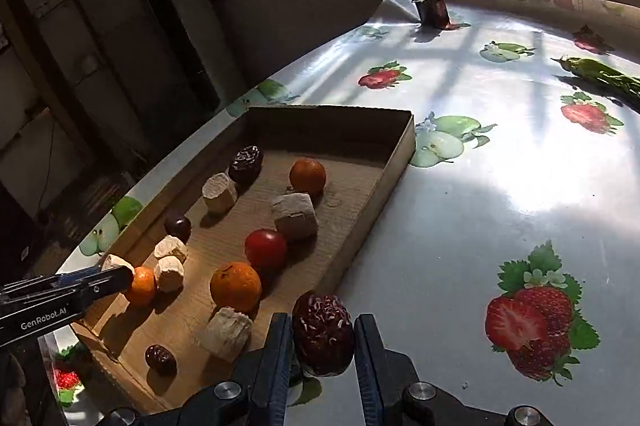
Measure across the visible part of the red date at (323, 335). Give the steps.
Real span ≈ 2.9 cm
Endpoints: (319, 294), (328, 376)
Span in the image = √((328 - 319)² + (376 - 294)²) = 82 px
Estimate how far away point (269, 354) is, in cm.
9.3
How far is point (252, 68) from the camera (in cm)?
187.6
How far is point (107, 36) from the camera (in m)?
1.38
